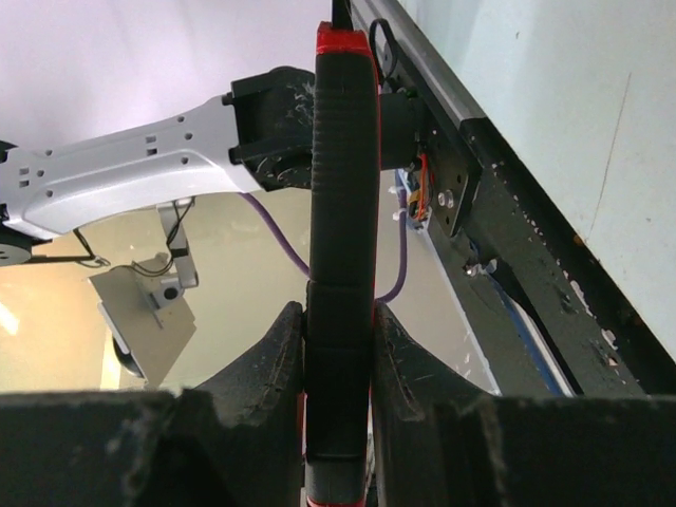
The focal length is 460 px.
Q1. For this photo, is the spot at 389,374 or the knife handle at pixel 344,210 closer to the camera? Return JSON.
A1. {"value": "spot at 389,374"}

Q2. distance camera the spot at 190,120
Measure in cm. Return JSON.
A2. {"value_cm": 33.7}

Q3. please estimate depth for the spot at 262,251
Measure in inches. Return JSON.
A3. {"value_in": 41.6}

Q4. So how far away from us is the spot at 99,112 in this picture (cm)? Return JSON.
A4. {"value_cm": 63.7}

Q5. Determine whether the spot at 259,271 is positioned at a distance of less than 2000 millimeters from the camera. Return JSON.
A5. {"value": true}

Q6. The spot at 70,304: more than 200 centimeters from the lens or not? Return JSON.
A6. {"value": false}

